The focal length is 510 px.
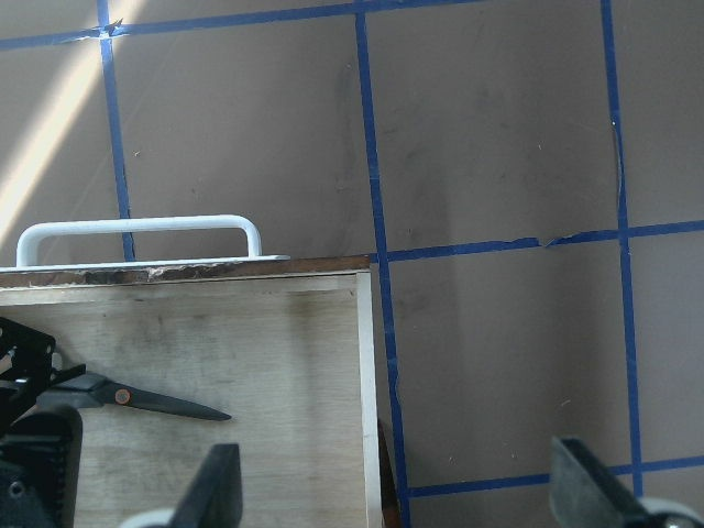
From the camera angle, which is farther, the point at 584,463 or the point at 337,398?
the point at 337,398

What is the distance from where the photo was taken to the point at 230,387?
374 millimetres

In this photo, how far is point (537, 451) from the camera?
49.9 cm

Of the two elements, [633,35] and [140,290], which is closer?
[140,290]

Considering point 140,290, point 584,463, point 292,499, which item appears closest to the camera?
point 584,463

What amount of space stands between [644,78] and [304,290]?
0.383 m

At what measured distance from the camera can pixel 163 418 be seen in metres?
0.373

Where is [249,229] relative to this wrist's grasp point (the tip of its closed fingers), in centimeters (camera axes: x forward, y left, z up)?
(18.4, 8.3, 8.2)

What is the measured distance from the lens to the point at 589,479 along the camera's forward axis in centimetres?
12.1

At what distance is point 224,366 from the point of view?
1.230 feet

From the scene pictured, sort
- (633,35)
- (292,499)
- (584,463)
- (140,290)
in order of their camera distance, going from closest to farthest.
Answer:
(584,463), (140,290), (292,499), (633,35)

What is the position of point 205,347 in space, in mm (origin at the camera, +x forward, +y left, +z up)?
(375, 109, -60)

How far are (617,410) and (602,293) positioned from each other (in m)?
0.117

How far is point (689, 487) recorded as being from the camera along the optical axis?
1.649 feet

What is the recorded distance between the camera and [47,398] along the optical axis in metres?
0.362

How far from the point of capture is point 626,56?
1.560 ft

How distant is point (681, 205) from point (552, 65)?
0.181 meters

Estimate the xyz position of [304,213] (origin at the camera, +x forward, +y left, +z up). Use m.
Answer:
(0.482, 0.047, 0.049)

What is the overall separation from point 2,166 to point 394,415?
1.439 ft

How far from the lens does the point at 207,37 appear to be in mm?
471

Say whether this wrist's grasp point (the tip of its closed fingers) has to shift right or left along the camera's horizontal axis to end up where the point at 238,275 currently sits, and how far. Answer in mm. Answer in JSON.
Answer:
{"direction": "left", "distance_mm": 83}

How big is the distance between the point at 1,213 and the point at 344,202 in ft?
1.062

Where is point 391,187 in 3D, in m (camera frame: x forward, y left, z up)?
(0.481, -0.035, 0.074)

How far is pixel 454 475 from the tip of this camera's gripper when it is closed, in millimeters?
380

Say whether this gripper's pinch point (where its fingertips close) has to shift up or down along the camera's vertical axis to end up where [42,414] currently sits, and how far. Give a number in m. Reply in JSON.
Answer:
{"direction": "down", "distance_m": 0.025}

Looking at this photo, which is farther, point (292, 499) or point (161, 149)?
point (161, 149)

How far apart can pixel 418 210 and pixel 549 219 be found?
0.125 m
